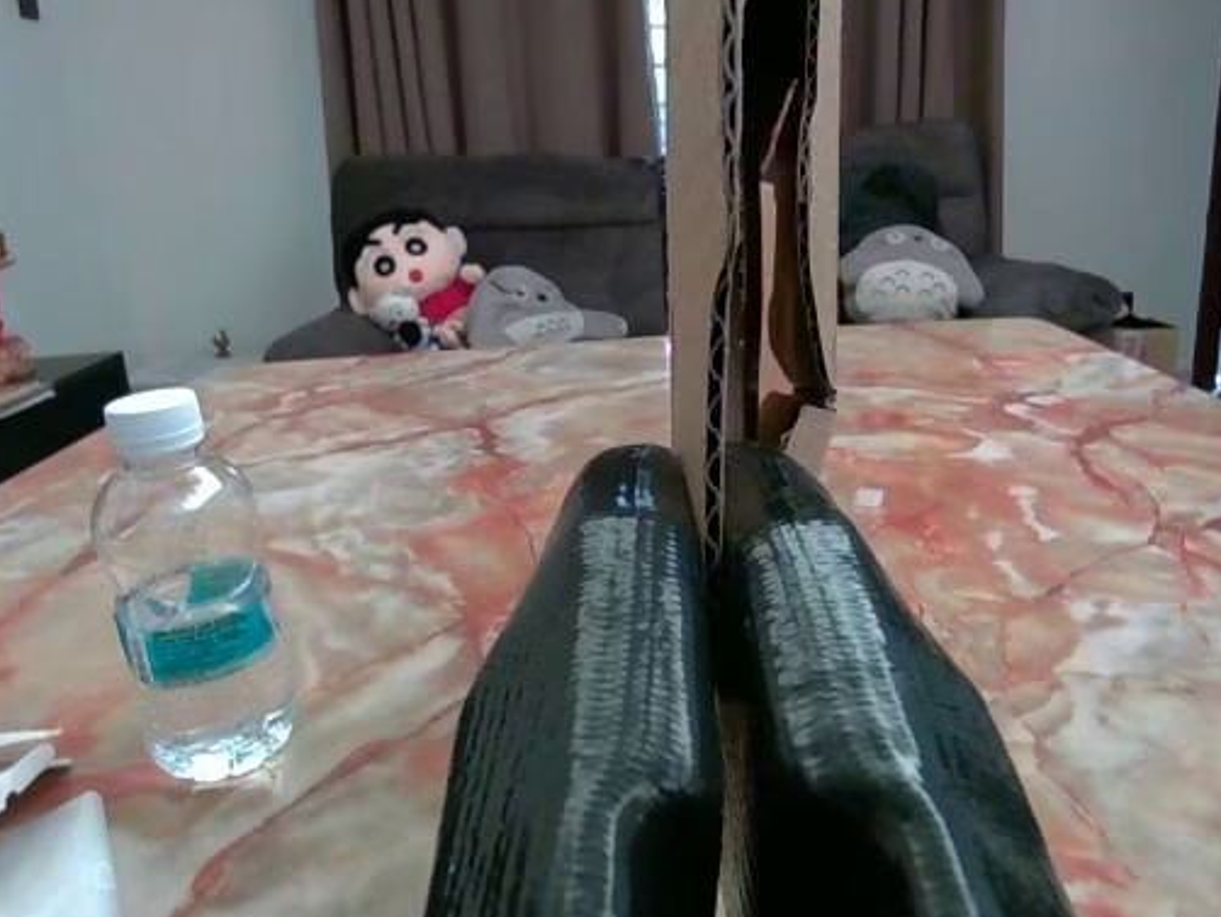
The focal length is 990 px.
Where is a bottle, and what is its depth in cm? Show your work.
Location: (173, 519)
Edge pixels: (142, 394), (237, 774)
Size in the image = √((237 − 142)² + (774 − 394)²) = 392 px
True size ≈ 13.8 cm
Distance from the camera = focal length × true size ÷ size in the image = 990 × 13.8 ÷ 392 = 34.9 cm
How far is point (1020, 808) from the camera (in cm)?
5.9
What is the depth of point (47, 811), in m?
0.334
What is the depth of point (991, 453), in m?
0.612
